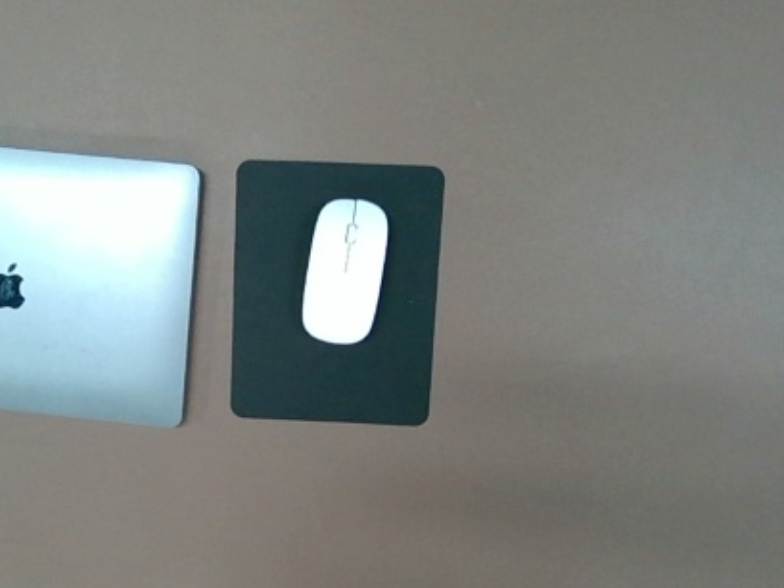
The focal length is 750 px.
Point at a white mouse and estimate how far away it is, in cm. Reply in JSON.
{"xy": [353, 228], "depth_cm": 57.6}
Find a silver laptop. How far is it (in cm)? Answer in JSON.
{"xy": [2, 278], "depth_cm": 60.3}
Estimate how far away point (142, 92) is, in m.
0.58
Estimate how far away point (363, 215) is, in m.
0.57
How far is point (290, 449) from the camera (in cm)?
62.5
